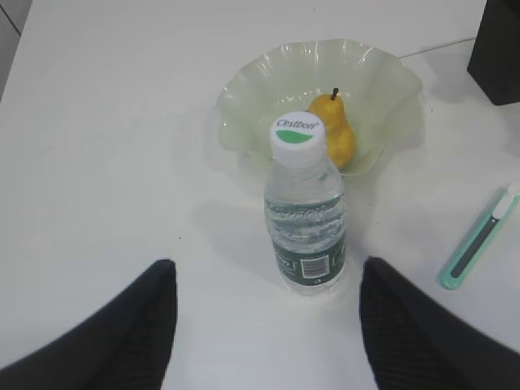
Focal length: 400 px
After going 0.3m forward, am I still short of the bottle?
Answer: No.
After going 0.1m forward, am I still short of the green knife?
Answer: Yes.
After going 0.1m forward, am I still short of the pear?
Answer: Yes.
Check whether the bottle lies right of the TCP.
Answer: Yes.
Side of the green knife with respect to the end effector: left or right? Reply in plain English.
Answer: I'd say right.
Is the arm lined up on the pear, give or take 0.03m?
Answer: No.
